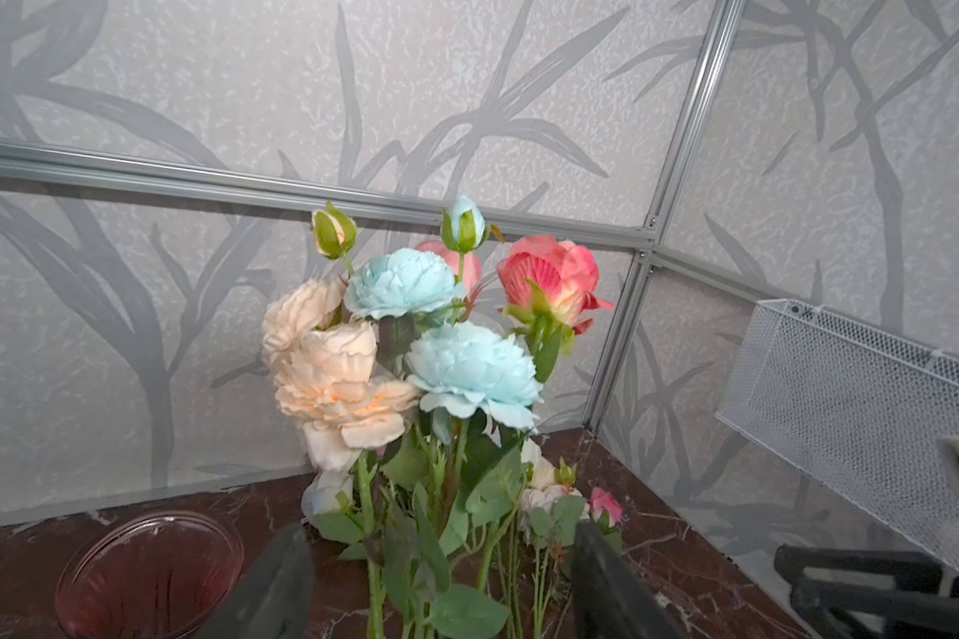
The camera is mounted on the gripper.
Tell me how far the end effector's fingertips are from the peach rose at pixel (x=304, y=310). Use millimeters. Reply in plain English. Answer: The peach rose at pixel (x=304, y=310) is located 208mm from the end effector's fingertips.
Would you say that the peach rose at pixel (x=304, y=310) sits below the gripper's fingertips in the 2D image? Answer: No.
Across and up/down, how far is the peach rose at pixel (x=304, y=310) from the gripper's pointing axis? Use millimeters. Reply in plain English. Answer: The sideways and vertical offset from the gripper's axis to the peach rose at pixel (x=304, y=310) is 78mm to the left and 52mm down.
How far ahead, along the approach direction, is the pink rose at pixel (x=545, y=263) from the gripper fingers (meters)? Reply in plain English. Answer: Only counting the approach direction, the pink rose at pixel (x=545, y=263) is forward of the fingertip plane by 0.235m.
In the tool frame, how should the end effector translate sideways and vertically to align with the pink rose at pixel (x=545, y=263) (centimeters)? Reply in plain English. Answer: To center the pink rose at pixel (x=545, y=263) on the tool axis, the gripper moves 7.8cm to the right and 4.6cm down.
